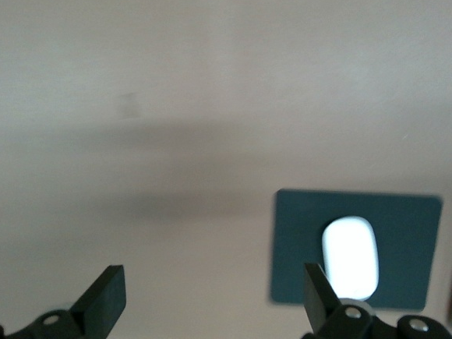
Which way must you shift to be aligned with the mouse at pixel (351, 257): left or right?
Answer:
right
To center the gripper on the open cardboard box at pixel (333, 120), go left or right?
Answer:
I can't tell, because I don't see any open cardboard box.
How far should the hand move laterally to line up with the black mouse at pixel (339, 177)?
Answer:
There isn't a black mouse in this view.
